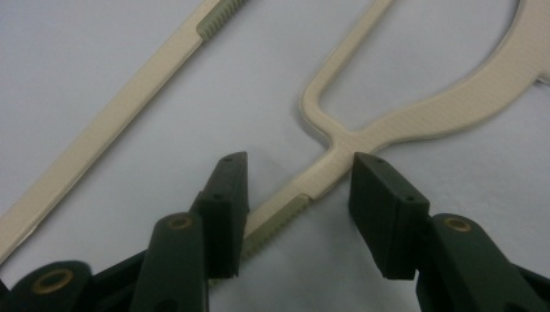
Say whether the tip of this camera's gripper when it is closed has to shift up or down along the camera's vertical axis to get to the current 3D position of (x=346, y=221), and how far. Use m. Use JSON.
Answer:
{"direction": "down", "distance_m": 0.019}

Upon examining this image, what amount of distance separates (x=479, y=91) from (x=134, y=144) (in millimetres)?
144

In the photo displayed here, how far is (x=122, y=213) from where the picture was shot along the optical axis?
110mm

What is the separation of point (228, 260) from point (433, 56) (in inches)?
4.53

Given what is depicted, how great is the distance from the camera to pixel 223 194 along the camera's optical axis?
71 millimetres

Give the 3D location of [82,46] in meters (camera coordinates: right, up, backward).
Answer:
(-0.085, 0.049, -0.124)

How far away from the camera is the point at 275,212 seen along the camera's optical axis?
0.356 ft

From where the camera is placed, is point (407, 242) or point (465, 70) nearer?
point (407, 242)

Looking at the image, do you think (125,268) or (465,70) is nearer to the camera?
(125,268)

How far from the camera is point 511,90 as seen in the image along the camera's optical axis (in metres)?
0.116

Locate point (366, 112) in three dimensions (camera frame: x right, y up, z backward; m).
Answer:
(0.038, 0.018, -0.116)

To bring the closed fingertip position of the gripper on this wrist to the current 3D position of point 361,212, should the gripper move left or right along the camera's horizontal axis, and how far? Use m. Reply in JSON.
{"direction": "right", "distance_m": 0.017}

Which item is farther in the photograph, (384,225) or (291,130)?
(291,130)

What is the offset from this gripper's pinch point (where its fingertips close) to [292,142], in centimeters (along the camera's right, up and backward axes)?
(-0.2, 1.2, -0.2)

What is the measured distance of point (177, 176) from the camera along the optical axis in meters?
0.112

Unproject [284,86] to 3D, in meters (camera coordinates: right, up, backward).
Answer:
(0.004, 0.029, -0.118)

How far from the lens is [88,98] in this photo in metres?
0.119

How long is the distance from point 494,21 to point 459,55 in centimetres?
2.3

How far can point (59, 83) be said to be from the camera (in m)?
0.121

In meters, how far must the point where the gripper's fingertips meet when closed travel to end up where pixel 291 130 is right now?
0.017

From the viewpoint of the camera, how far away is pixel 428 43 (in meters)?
0.120

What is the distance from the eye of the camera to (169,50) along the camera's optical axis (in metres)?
0.123

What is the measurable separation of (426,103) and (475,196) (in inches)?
1.62

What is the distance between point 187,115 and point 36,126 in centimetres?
6.4
